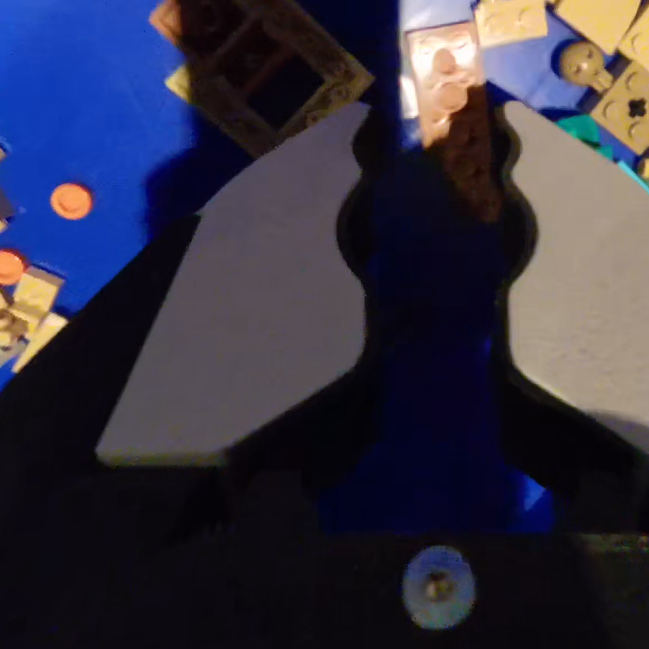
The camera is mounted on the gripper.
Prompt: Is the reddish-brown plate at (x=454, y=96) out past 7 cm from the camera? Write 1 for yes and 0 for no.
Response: 1

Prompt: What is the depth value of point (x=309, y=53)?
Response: 12.8 cm.

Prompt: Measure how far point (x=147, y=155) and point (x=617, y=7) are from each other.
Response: 11.1 cm.

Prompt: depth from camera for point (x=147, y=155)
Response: 14.6 cm.

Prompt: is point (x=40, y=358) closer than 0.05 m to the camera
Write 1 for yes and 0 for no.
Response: 0

